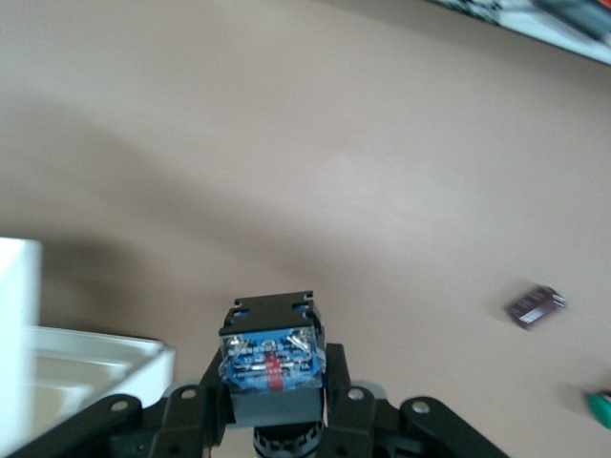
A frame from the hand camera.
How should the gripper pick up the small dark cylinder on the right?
Close the jaws gently across its rounded sides so it doesn't roll away.
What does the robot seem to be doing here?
Probably sorting small parts
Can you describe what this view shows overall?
A black gripper reaches in from the bottom edge over a plain beige surface, with a blue and clear piece showing a red stripe at its center. A white tray or container sits at the lower left, and a small dark cylindrical item and part of a green object lie on the right. Part of another item with a dark edge shows in the top right corner.
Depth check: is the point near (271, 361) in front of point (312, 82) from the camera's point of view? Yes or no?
yes
